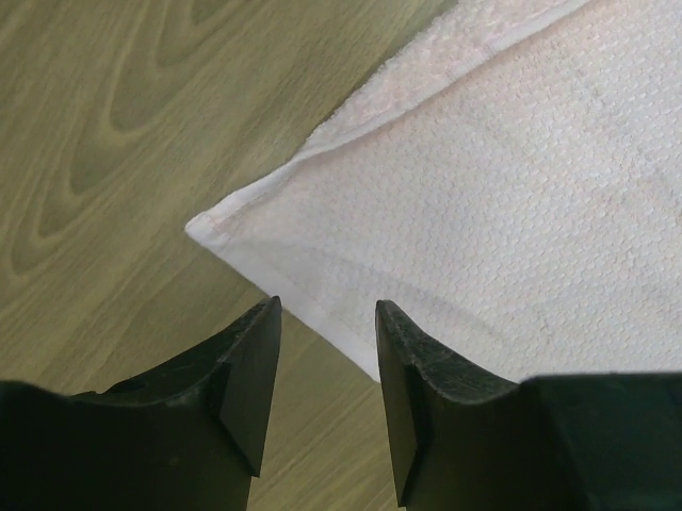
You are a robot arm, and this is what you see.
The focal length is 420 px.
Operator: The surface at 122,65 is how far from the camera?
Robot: That's 17.5 centimetres.
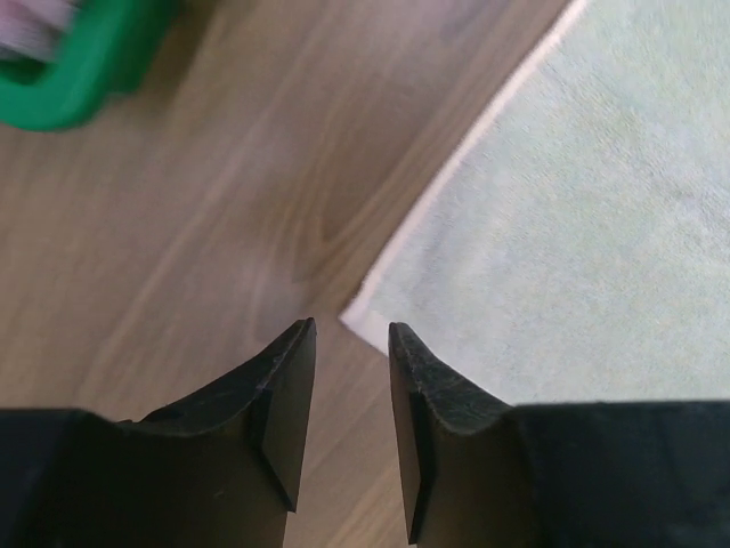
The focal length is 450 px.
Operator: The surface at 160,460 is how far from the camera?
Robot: That's 4.7 centimetres.
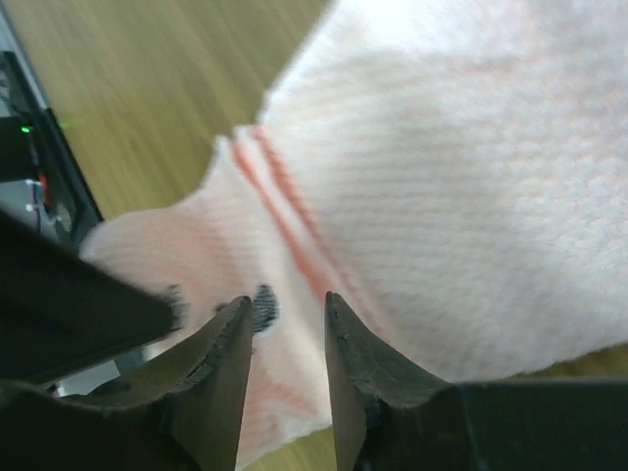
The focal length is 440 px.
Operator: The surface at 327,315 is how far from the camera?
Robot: That's 13.4 centimetres.
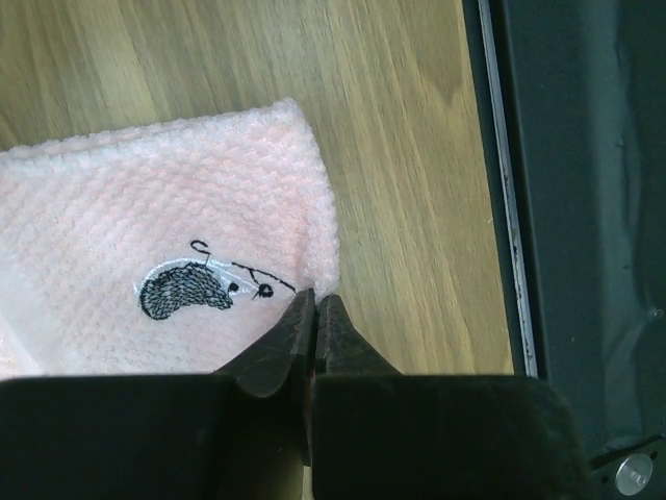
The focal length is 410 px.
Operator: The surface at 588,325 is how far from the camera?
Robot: That's 23.4 centimetres.
